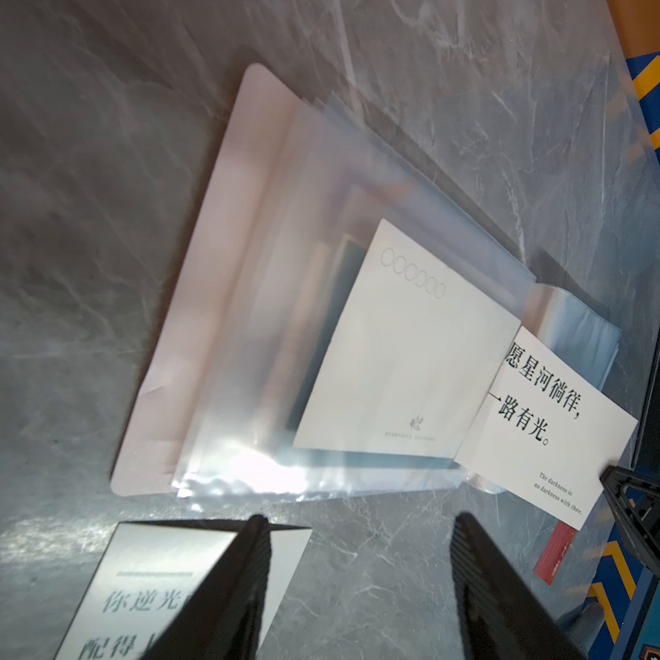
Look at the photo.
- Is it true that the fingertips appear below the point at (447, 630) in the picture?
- No
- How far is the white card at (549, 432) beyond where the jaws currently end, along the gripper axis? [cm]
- Roughly 14.1 centimeters
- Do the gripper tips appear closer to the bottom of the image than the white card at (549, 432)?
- Yes
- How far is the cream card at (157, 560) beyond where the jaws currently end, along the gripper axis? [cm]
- Roughly 2.7 centimeters
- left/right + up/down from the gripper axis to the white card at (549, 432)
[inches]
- Right 5.2 inches; down 3.8 inches
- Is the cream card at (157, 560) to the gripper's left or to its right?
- Left
